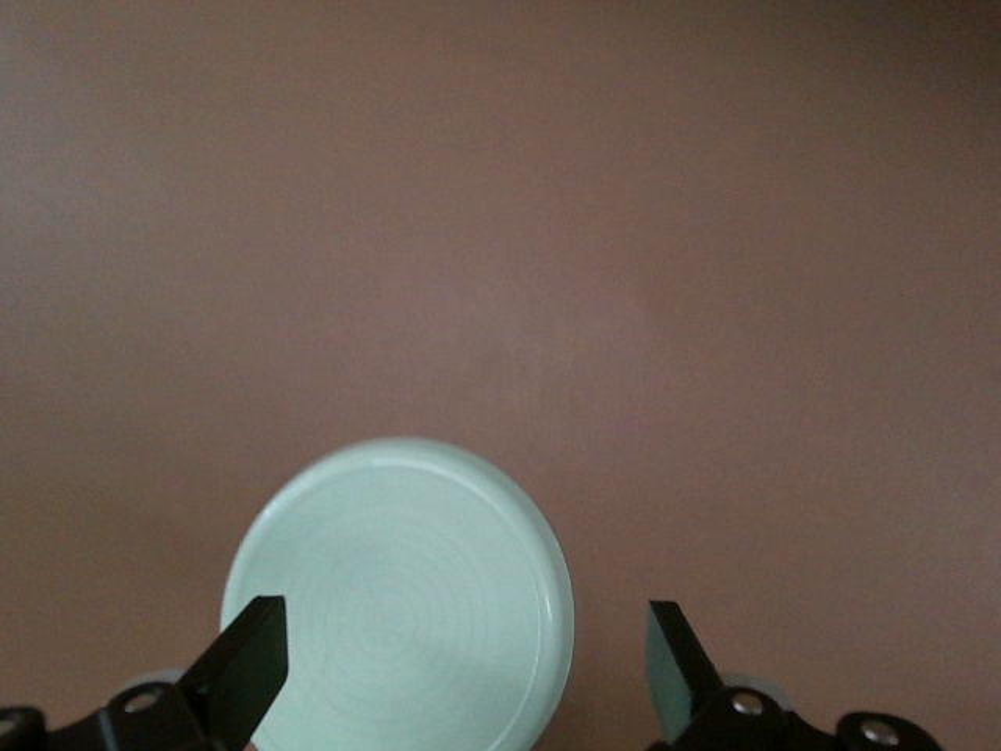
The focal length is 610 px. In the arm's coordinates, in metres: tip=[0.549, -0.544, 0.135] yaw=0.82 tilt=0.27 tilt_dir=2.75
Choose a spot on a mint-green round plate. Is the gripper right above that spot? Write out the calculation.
Mint-green round plate: pixel (415, 564)
Where the gripper would land: (512, 553)
Offset right in the image ≈ -0.049 m
Offset up in the image ≈ -0.005 m
Image right, in the arm's axes = (cos(yaw), sin(yaw)) = (cos(0.82), sin(0.82)) = (0.682, 0.731)
Image up, in the arm's axes = (-sin(yaw), cos(yaw)) = (-0.731, 0.682)
Move = offset right × image right + offset up × image up = -0.049 × (0.682, 0.731) + (-0.005) × (-0.731, 0.682) = (-0.030, -0.039) m
Goal = tip + move = (0.549, -0.544) + (-0.030, -0.039) = (0.519, -0.583) m
Distance to move = √((-0.030)² + (-0.039)²) = 0.049 m
Lined up (within 0.02 m)? 0.049 ≥ 0.02, so no
